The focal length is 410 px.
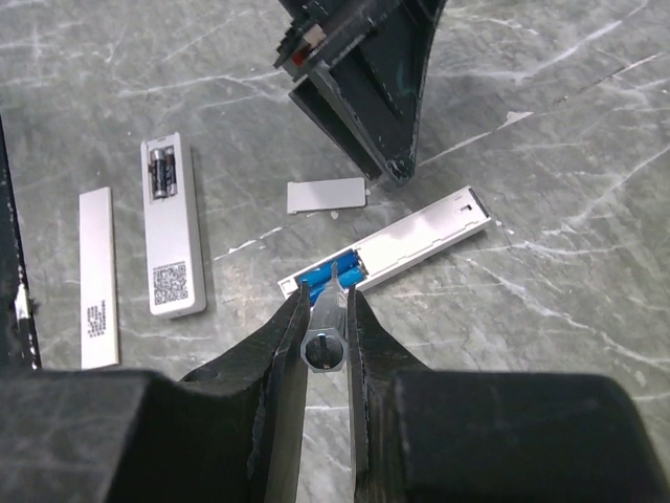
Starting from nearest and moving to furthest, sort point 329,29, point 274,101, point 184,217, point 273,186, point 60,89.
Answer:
point 329,29, point 184,217, point 273,186, point 274,101, point 60,89

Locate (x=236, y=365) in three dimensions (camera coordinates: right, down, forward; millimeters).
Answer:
(-21, 23, 82)

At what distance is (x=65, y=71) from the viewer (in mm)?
404

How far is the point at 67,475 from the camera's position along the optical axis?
3.0 cm

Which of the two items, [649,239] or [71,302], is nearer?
[649,239]

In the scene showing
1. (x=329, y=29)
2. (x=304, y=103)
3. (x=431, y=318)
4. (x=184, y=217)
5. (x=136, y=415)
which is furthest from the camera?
(x=184, y=217)

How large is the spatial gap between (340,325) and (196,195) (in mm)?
265

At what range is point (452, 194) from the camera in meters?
0.287

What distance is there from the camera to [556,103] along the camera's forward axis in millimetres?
321

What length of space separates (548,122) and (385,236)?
0.529 ft

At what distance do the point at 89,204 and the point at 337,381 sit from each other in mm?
257

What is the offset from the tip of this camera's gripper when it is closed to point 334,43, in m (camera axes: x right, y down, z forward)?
(0.002, -0.113, 0.039)

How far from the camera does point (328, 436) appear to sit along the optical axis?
0.272 meters

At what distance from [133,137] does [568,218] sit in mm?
367

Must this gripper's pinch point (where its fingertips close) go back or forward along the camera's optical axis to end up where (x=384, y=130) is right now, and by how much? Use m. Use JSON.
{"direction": "forward", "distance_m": 0.072}

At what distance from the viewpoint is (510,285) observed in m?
0.285

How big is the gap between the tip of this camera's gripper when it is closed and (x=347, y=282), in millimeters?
130

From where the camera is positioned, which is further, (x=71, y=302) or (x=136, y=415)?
(x=71, y=302)

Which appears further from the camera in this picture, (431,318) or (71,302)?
(71,302)

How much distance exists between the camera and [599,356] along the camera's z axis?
10.40 inches

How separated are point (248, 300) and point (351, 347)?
226 mm

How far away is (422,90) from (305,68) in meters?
0.064

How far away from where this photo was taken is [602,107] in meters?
0.315

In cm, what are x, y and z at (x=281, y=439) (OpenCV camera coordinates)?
(-1.2, 3.7, 7.9)

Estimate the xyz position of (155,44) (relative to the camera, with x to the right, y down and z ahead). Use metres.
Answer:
(-0.183, -0.199, 0.397)

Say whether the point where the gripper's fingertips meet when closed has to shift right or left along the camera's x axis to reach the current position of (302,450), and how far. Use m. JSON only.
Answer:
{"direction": "left", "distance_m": 0.022}

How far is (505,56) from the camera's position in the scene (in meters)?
0.340
